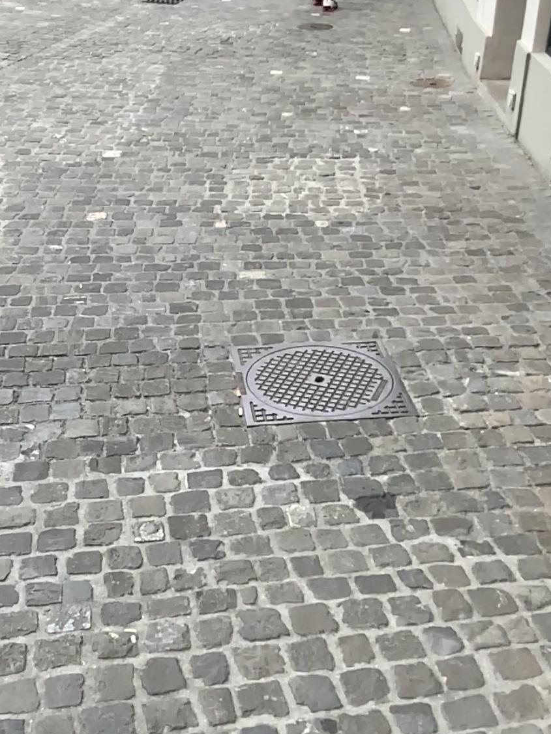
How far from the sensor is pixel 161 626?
225 cm

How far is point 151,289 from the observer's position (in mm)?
3896

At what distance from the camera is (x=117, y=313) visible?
3700 mm

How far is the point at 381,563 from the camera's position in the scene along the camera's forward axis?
2.48m

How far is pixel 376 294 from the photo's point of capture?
3.88 m

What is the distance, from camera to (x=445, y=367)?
338 cm

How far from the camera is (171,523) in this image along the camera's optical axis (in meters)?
2.59

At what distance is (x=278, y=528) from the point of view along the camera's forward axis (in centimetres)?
258

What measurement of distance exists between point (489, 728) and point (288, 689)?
391mm

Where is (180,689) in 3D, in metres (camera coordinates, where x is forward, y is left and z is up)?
(2.08, 0.19, -0.65)

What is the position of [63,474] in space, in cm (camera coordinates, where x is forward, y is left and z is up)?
(278, 57, -29)

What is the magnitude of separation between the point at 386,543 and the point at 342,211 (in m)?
2.40

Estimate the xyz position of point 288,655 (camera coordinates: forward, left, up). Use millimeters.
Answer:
(2176, -27, -602)

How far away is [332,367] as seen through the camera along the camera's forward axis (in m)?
3.37
